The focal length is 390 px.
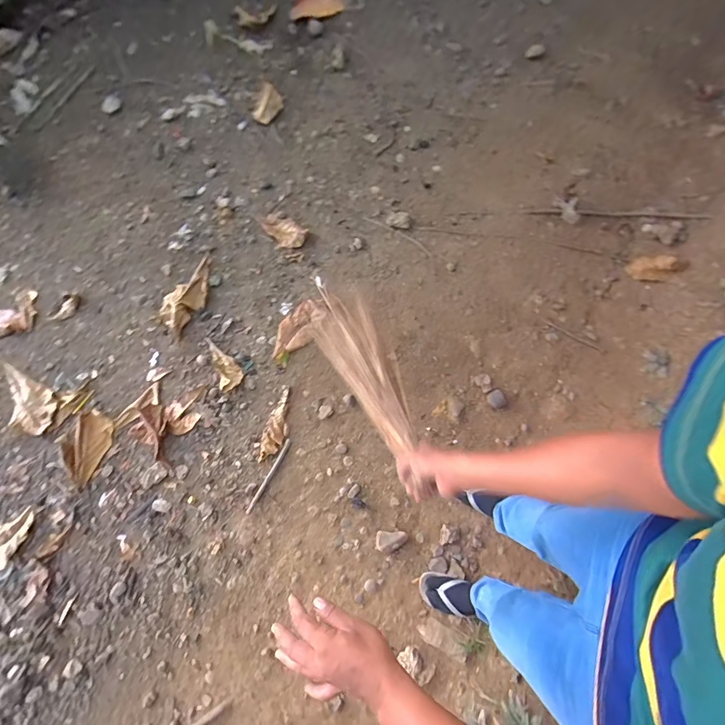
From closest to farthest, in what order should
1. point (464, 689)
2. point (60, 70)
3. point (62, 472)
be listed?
1. point (464, 689)
2. point (62, 472)
3. point (60, 70)

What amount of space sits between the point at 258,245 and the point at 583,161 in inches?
48.10

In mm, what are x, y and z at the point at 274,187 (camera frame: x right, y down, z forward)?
(-317, -631, 1398)

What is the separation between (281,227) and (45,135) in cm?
101.7

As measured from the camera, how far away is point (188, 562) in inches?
44.26

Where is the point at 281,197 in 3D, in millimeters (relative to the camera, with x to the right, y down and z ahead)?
(-293, -596, 1394)

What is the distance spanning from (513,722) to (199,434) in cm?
106.5

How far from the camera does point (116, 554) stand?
1.129m

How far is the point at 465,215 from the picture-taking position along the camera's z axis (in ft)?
4.463

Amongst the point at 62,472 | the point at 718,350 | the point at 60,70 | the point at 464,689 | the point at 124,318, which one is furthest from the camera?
the point at 60,70

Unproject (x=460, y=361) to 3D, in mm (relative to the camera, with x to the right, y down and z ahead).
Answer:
(318, -3, 1250)

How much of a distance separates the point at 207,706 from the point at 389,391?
104.7cm

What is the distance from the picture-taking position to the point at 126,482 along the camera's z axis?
116.7 centimetres

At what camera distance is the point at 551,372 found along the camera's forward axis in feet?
4.080

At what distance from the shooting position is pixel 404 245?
1.328 meters

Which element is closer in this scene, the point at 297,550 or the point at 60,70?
the point at 297,550

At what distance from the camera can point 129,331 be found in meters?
1.286

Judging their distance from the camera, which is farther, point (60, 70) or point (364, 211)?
point (60, 70)

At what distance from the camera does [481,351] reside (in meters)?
1.261

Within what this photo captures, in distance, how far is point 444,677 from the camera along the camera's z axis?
1054mm

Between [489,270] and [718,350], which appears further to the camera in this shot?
[489,270]

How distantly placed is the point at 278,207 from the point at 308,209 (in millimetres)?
107

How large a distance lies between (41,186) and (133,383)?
87.1 cm
